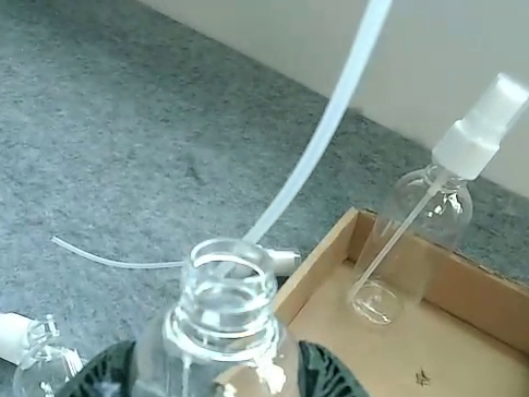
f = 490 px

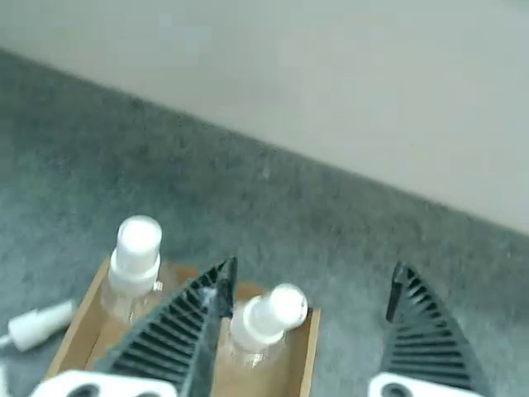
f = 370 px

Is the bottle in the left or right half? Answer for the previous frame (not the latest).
right
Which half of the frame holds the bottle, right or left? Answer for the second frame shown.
left
